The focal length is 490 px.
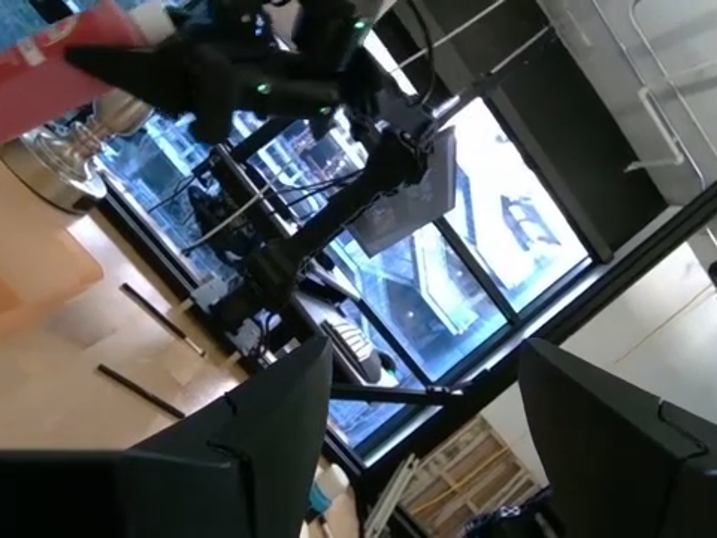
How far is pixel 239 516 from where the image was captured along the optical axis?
0.189 ft

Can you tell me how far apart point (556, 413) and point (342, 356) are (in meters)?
1.057

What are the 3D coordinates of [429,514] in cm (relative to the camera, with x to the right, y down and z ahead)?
(53.5, 185.0, 358.7)

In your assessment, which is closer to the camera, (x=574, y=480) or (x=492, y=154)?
(x=574, y=480)

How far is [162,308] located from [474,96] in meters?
3.269

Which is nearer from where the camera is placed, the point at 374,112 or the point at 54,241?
the point at 374,112

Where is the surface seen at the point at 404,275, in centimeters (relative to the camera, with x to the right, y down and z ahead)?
(33.8, 5.0, 356.3)

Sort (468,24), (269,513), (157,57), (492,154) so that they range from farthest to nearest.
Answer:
1. (492,154)
2. (468,24)
3. (157,57)
4. (269,513)

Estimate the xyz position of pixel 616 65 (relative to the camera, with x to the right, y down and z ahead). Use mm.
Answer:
(1736, -1374, 3174)

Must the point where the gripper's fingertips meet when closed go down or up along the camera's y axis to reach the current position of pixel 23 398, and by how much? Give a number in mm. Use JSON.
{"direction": "down", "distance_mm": 73}

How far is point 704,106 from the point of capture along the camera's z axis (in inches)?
111.37

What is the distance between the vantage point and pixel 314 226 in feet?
2.426

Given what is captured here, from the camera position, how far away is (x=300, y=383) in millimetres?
80

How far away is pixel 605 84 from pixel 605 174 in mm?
632

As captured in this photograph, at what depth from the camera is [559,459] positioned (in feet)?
0.277

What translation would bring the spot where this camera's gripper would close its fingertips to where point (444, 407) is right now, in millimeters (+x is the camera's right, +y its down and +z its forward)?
(127, 207, 680)

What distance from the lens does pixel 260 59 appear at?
0.393 meters

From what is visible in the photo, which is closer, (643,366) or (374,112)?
(374,112)

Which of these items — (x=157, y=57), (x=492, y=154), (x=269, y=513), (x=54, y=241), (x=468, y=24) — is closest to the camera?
(x=269, y=513)

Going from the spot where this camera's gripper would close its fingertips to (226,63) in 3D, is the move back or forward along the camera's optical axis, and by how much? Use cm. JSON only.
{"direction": "forward", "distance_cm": 22.1}

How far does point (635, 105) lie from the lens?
326.4cm

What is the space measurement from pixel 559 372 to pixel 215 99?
1.028 feet

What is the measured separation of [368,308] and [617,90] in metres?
2.348

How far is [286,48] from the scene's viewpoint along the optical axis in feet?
1.367

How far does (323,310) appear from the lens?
1.319 m

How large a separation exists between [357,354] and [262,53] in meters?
0.890

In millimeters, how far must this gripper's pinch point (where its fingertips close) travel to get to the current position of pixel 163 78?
330
